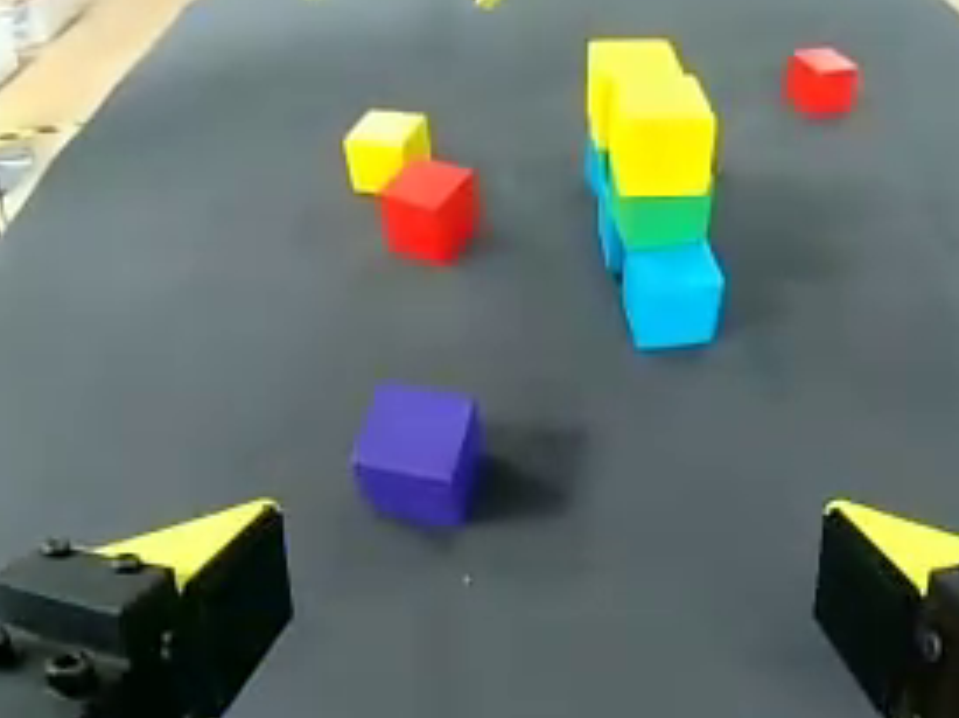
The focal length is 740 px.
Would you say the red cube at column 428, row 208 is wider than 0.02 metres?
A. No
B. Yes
B.

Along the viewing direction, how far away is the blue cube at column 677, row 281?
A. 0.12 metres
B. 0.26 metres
B.

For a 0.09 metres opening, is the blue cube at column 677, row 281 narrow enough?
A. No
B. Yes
B.

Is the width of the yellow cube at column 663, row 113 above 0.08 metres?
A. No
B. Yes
A.

